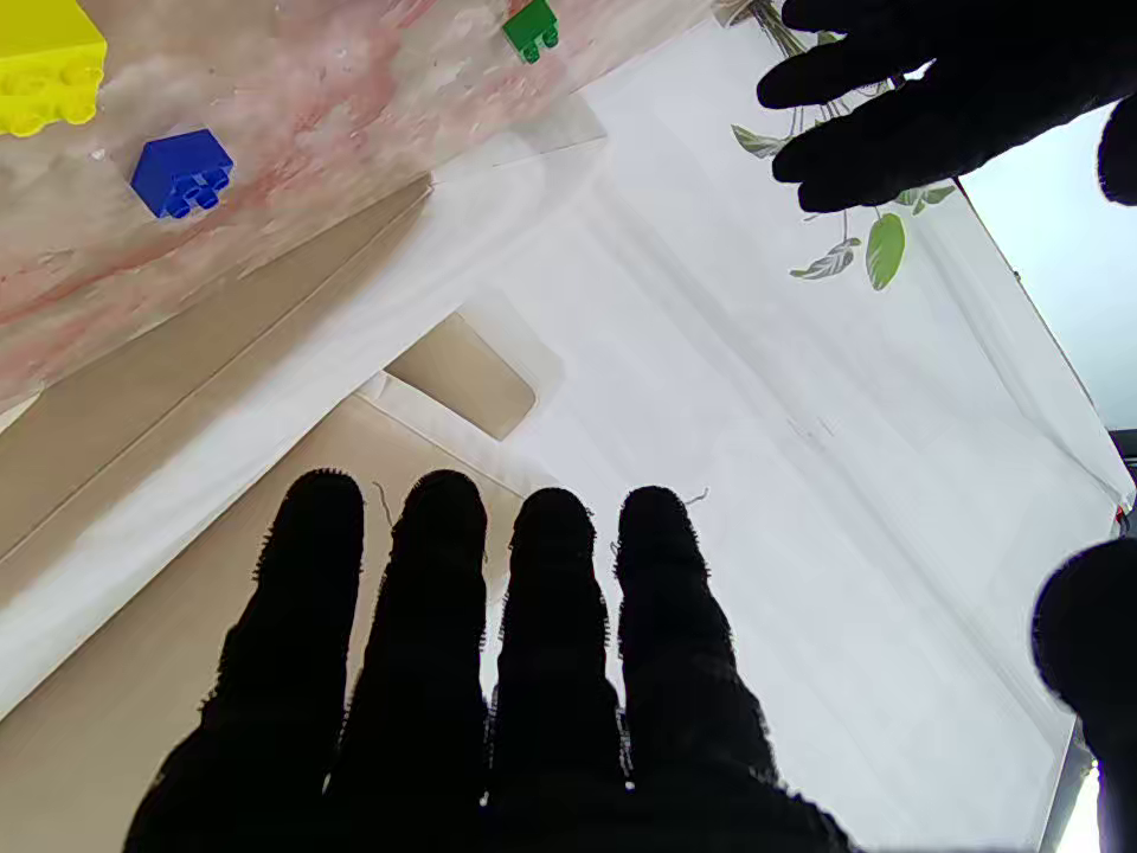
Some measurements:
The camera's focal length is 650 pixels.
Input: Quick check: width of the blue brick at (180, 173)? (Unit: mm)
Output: 46
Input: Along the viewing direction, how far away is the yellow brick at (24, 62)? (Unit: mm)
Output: 171
